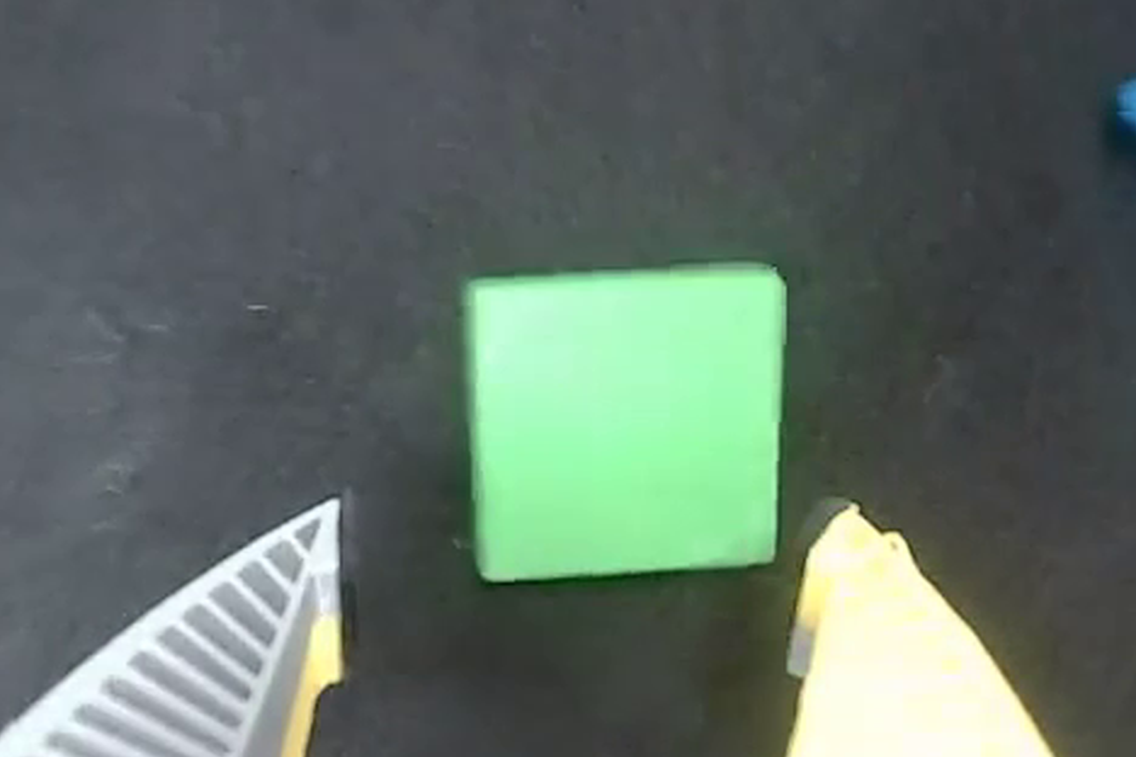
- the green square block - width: 4 cm.
